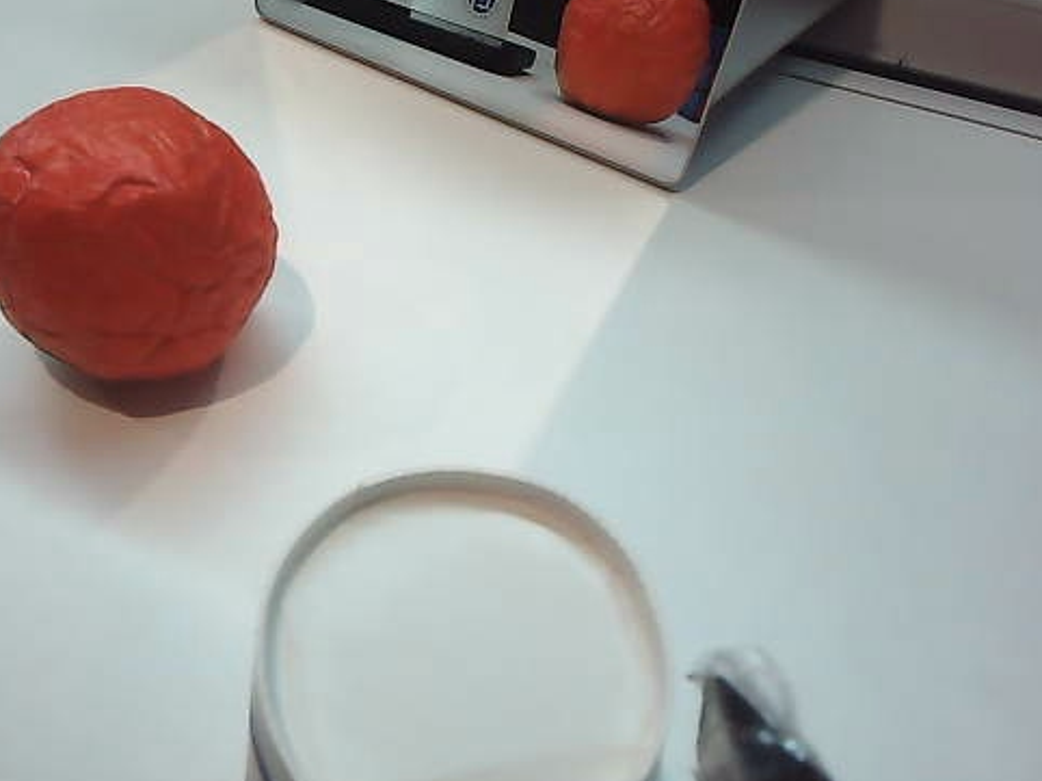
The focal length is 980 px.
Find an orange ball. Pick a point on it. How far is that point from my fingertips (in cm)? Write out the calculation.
Where the fingertips would meet: pixel (318, 691), depth ≈ 9.6 cm
Orange ball: pixel (122, 215), depth ≈ 22.2 cm
Ahead = object depth − fingertip depth = 22.2 − 9.6 = 12.6 cm
Right of the fingertips ≈ -5.6 cm
Down from the fingertips ≈ -5.8 cm
Distance = √(ahead² + right² + down²) = √(12.6² + (-5.6)² + (-5.8)²) = 15.0 cm
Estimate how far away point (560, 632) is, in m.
0.13
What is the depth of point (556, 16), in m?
0.34
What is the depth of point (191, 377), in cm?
26.9
